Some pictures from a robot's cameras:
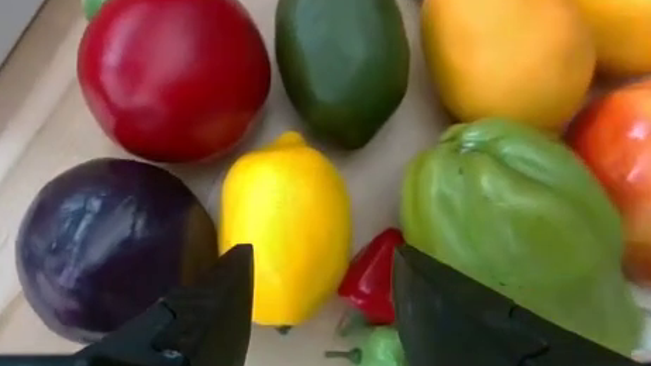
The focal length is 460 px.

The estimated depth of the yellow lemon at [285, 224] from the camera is 15.1 cm.
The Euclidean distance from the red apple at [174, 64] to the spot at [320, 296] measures 9.4 cm.
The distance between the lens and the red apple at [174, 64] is 14.6 cm.
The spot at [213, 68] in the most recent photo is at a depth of 15.3 cm.
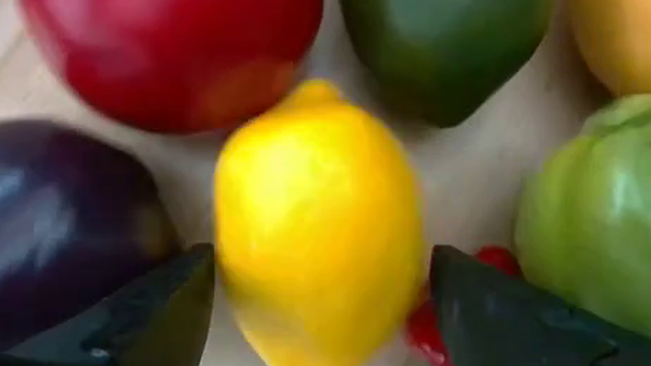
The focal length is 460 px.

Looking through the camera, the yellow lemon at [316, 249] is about 9.0 cm away.
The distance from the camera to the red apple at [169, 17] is 8.6 cm.
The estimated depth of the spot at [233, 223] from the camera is 9.7 cm.
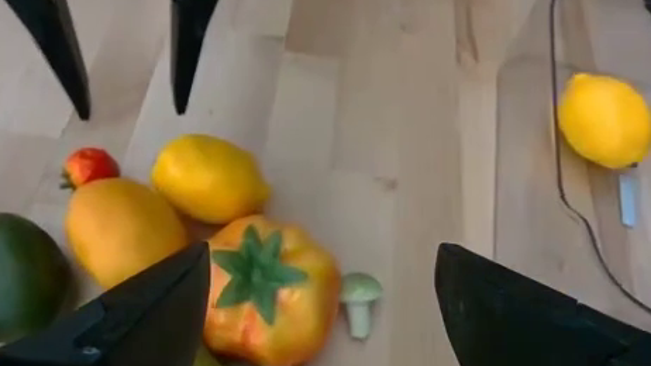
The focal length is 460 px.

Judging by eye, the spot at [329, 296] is 22.9 cm from the camera.
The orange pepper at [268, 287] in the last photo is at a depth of 21.6 cm.
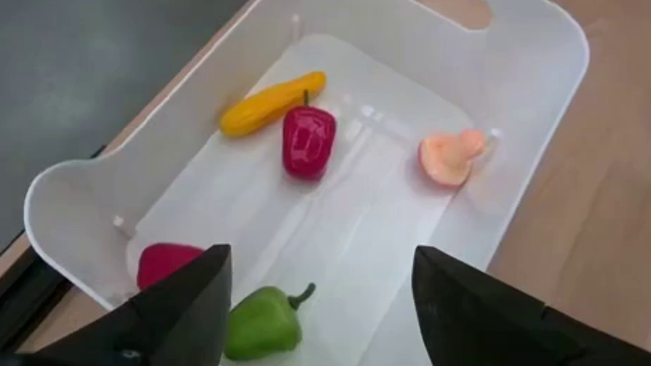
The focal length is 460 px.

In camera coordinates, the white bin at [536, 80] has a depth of 21.1 cm.
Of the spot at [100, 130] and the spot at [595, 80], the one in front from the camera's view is the spot at [595, 80].
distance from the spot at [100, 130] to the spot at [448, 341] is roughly 116.3 cm
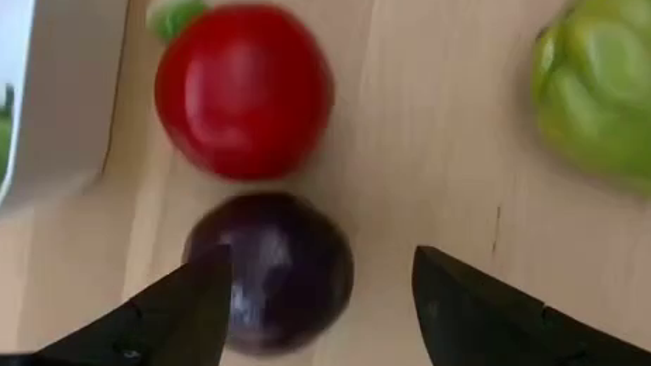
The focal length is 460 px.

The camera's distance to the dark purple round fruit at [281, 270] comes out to 16.5 cm.
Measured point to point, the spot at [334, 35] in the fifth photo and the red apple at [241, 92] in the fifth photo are 7.8 cm apart.
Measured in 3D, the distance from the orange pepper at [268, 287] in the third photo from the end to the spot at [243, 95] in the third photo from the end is 17.3 cm.
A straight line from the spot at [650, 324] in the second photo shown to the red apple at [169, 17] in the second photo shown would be 10.3 cm long.
